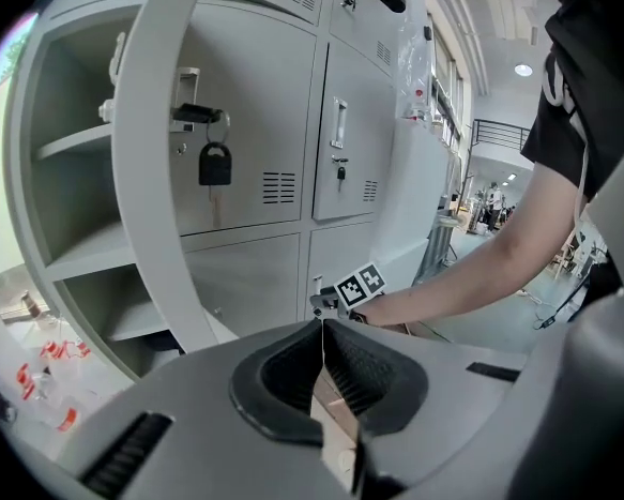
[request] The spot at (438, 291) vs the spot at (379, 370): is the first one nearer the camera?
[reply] nope
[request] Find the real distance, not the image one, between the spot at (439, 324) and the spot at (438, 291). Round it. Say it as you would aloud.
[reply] thirty-nine inches
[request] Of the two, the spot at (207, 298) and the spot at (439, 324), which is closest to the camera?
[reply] the spot at (207, 298)
